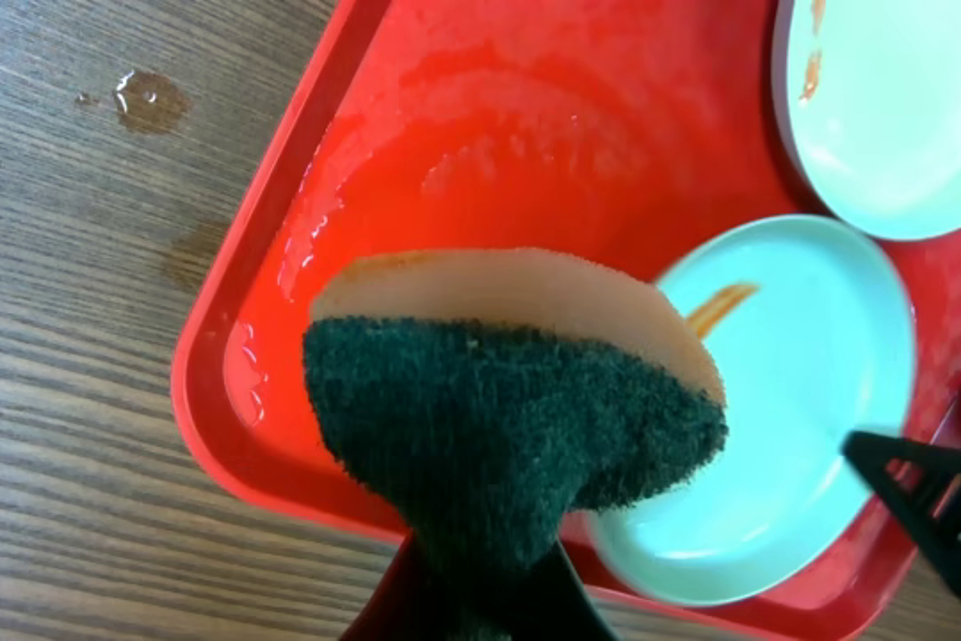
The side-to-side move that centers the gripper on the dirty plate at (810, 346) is 161mm to the right.
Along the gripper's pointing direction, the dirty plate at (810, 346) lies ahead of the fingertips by 180mm.
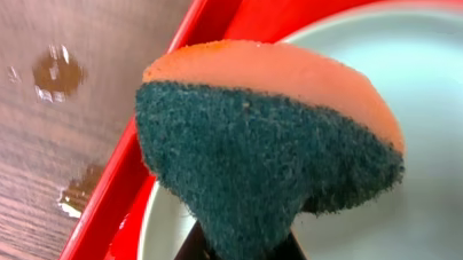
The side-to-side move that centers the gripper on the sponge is 6mm to the right.
